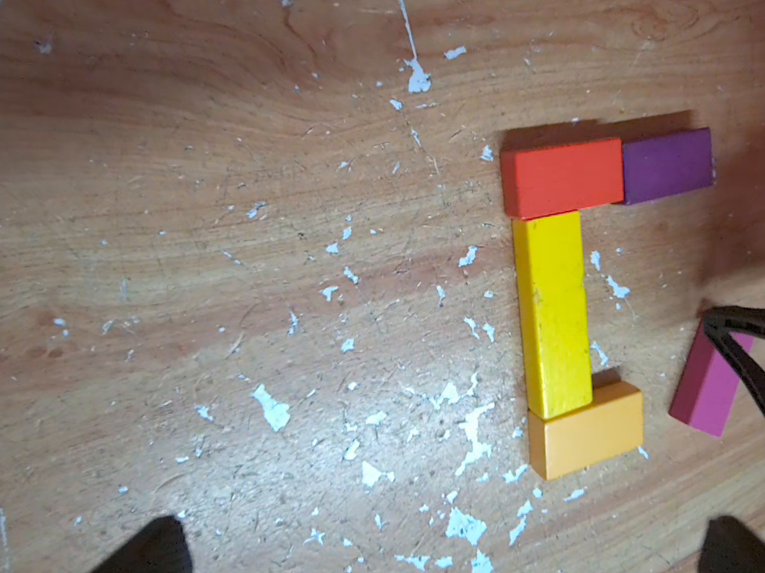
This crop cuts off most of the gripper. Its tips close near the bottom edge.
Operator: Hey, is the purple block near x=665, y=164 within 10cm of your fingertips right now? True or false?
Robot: false
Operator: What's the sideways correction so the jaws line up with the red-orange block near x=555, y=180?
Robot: 5cm to the right
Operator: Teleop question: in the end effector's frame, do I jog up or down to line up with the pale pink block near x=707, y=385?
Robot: down
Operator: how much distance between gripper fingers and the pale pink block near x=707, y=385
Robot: 24cm
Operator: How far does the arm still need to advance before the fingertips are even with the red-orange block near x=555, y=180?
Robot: 16cm
